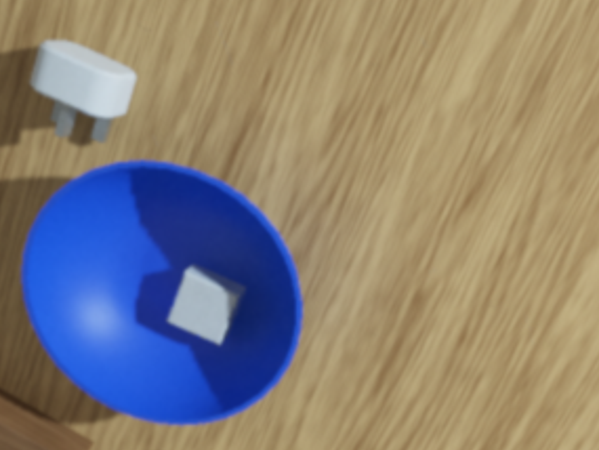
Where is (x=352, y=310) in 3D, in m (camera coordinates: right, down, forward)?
(0.032, 0.050, 0.461)

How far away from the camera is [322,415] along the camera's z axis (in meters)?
0.481

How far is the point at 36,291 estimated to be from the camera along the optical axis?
45.4 cm

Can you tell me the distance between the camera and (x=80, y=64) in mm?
427

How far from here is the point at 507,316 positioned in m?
0.440

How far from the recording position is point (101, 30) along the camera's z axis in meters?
0.457

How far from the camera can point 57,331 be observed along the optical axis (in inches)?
18.19

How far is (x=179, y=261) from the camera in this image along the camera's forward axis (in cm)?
47.4

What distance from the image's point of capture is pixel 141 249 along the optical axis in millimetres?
477
